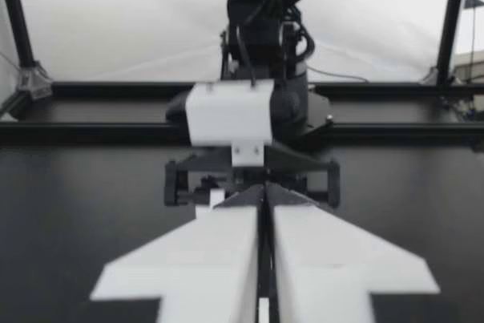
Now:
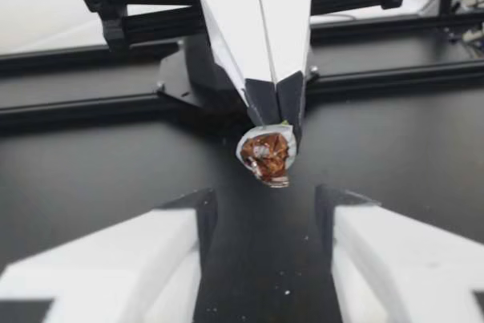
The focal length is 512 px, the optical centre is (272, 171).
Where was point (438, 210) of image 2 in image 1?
[417, 230]
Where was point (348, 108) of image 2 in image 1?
[355, 151]
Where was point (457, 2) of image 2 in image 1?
[452, 77]
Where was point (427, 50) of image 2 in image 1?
[425, 112]
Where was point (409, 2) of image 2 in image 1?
[413, 72]
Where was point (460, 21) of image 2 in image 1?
[453, 91]
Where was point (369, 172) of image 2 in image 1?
[367, 199]
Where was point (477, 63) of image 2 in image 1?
[463, 126]
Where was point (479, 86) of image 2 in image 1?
[462, 143]
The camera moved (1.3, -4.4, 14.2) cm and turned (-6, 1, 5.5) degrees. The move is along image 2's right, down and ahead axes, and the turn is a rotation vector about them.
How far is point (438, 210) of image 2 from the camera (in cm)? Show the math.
In image 1: (417, 230)
Lens distortion: small
With the camera's turn undone = (417, 230) rotated by (6, -1, -5.5) degrees = (409, 162)
Disparity in y = 162 - 210 = -48 px
Pixels from centre = 162 - 171 = -9 px
Depth = (focal length × move down - pixels from centre × move ahead) / disparity = (512 × (-4.4) - (-9) × 14.2) / (-48) = (-2252.8 - (-127.8)) / (-48) = -2125 / (-48) = 44.3 cm
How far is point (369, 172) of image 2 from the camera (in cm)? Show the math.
In image 1: (367, 199)
Lens distortion: small
With the camera's turn undone = (367, 199) rotated by (6, -1, -5.5) degrees = (358, 137)
Disparity in y = 137 - 172 = -35 px
Pixels from centre = 137 - 171 = -34 px
Depth = (focal length × move down - pixels from centre × move ahead) / disparity = (512 × (-4.4) - (-34) × 14.2) / (-35) = (-2252.8 - (-482.8)) / (-35) = -1770 / (-35) = 50.6 cm
